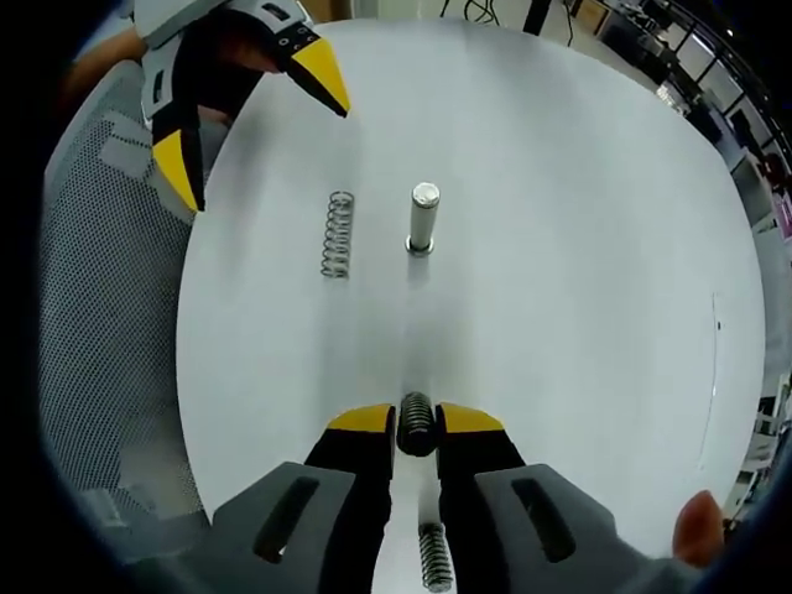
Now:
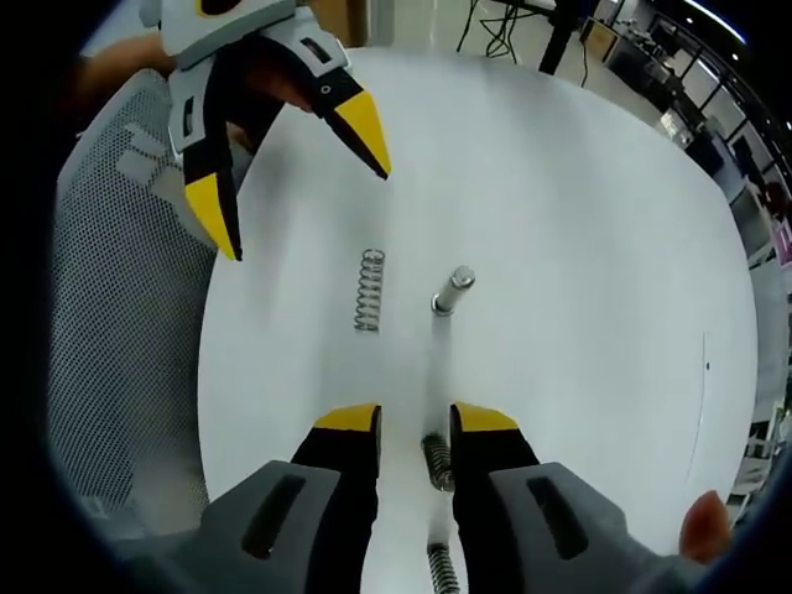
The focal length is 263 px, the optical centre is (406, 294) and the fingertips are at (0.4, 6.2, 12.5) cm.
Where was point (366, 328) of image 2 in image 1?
[335, 274]
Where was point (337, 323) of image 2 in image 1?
[305, 272]
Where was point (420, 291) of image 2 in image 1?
[392, 232]
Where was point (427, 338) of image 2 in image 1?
[402, 283]
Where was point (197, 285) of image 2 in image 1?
[175, 260]
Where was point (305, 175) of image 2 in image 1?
[278, 137]
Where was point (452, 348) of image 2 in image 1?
[430, 293]
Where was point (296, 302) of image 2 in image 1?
[265, 256]
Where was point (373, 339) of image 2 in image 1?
[343, 287]
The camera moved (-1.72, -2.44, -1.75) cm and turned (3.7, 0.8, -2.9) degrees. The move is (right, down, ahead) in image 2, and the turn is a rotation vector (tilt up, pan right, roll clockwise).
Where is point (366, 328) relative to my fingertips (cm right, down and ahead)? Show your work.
Same point in image 1: (335, 274)
Lens distortion: small
Without the rotation = (335, 274) rotated by (-3.7, -0.8, 2.9) degrees = (332, 287)
Shift in y = 287 - 328 = -41 px
Pixels from centre = 287 - 294 = -7 px
Depth = (focal length * move down - pixels from centre * move ahead) / shift = (263 * (-2.44) - (-7) * (-1.75)) / (-41) = (-641.72 - 12.25) / (-41) = -653.97 / (-41) = 16.0 cm
Right of the camera = (x - centre x) * depth / focal length = (366 - 406) * 16.0 / 263 = -2.4 cm
Down from the camera = (y - centre y) * depth / focal length = (328 - 294) * 16.0 / 263 = 2.1 cm
From the fingertips = (right, down, depth) - fingertips = (-2.4, 2.1, 16.0) - (0.4, 6.2, 12.5) = (-2.8, -4.1, 3.5) cm
Between the fingers? no
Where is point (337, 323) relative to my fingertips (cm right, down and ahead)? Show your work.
Same point in image 1: (305, 272)
Lens distortion: small
Without the rotation = (305, 272) rotated by (-3.7, -0.8, 2.9) degrees = (302, 284)
Shift in y = 284 - 323 = -39 px
Pixels from centre = 284 - 294 = -10 px
Depth = (focal length * move down - pixels from centre * move ahead) / shift = (263 * (-2.44) - (-10) * (-1.75)) / (-39) = (-641.72 - 17.5) / (-39) = -659.22 / (-39) = 16.9 cm
Right of the camera ≈ -4.6 cm
Down from the camera ≈ 1.9 cm
From the fingertips = (right, down, depth) - fingertips = (-4.6, 1.9, 16.9) - (0.4, 6.2, 12.5) = (-5.0, -4.3, 4.4) cm
Between the fingers? no
